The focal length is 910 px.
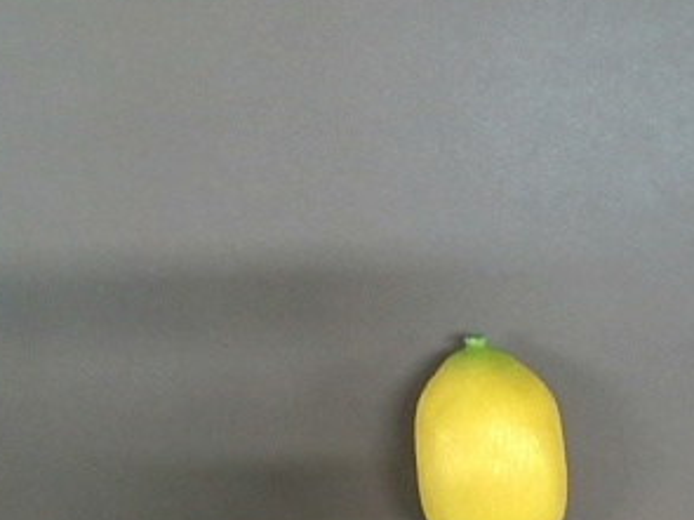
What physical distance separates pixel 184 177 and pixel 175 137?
0.054 ft

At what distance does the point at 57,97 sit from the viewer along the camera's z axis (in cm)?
40.0

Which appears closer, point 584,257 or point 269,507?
point 584,257

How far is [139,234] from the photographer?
400 millimetres

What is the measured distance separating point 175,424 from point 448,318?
12.8cm

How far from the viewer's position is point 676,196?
1.212 feet

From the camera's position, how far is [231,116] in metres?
0.391

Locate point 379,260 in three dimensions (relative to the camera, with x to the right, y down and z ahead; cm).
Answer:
(1.5, 0.0, 38.8)

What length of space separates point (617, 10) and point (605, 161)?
59mm

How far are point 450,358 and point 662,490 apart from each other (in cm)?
11.4

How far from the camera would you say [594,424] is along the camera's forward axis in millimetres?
381

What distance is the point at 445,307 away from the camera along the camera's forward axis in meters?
0.385

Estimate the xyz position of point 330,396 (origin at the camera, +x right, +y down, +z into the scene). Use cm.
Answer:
(-0.7, 5.9, 39.4)

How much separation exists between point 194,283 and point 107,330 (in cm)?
4.4

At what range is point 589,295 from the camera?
1.236 ft

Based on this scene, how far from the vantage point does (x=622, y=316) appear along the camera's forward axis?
1.232ft

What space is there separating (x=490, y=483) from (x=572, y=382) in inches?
2.99

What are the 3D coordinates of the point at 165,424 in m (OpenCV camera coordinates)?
(-0.078, 0.073, 0.405)

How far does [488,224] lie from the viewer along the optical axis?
381 millimetres

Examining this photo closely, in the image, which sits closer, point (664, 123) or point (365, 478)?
point (664, 123)

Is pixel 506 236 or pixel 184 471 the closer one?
pixel 506 236
